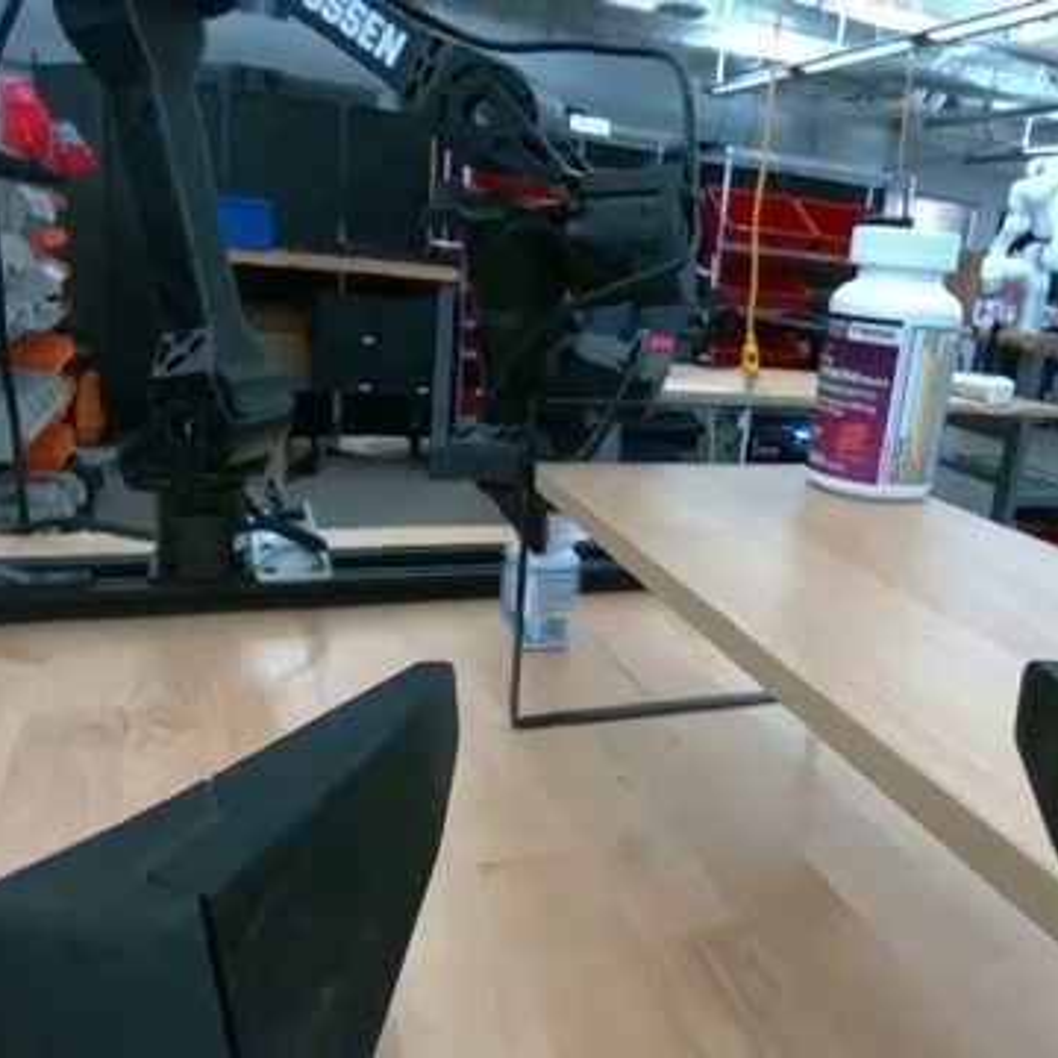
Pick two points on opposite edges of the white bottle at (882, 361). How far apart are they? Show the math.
Actual size ≈ 6.4 cm
Opposite edges: (821, 353), (952, 371)
Size in the image = √((952 − 821)² + (371 − 353)²) = 132 px
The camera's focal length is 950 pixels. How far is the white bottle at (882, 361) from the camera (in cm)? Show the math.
Depth = focal length × actual size ÷ size in the image = 950 × 6.4 ÷ 132 = 46.1 cm
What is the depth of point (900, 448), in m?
0.463
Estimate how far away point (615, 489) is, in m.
0.441
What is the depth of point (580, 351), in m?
0.552
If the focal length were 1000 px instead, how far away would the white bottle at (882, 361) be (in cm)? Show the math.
Depth = focal length × actual size ÷ size in the image = 1000 × 6.4 ÷ 132 = 48.5 cm
